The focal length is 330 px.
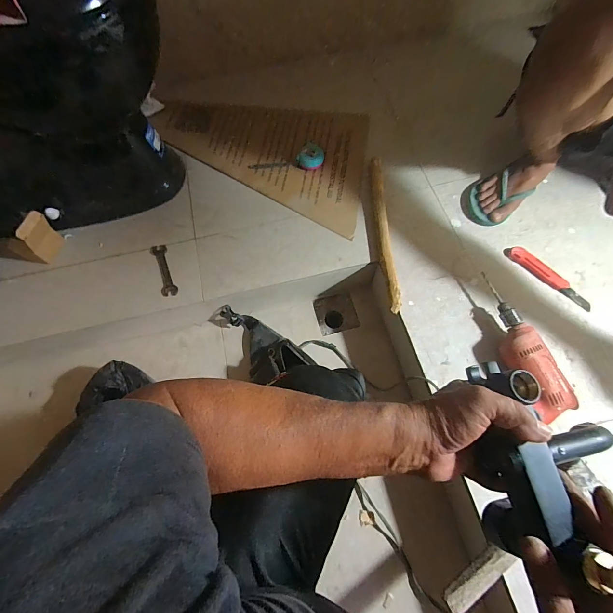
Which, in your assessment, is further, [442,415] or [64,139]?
[64,139]

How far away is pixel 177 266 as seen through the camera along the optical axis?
0.75 meters

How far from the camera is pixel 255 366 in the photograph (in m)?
0.76

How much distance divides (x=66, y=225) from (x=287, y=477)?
33.24 inches

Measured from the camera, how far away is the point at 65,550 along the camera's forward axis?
0.362 feet

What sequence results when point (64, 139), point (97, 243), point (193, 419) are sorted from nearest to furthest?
1. point (193, 419)
2. point (64, 139)
3. point (97, 243)

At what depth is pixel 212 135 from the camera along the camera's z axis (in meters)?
0.91

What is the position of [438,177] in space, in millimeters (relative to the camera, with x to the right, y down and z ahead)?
(336, -329, 832)

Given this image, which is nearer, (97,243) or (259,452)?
(259,452)

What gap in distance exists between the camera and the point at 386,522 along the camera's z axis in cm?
64.1

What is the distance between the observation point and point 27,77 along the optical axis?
60.2cm

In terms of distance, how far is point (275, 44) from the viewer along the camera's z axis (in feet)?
3.10

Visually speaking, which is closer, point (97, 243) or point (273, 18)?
point (97, 243)

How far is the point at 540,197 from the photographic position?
2.537 feet

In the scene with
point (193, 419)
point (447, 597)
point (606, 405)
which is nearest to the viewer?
point (193, 419)

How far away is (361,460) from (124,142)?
798mm

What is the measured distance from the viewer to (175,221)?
80.4cm

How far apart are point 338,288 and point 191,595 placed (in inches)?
30.03

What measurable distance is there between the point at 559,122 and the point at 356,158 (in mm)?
449

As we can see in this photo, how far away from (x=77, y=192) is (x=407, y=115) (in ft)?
2.87

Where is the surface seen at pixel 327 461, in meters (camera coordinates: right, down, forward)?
(0.018, 0.134, 0.281)

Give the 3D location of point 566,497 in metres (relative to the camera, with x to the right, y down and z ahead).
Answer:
(0.222, 0.163, 0.280)

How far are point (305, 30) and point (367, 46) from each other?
189mm
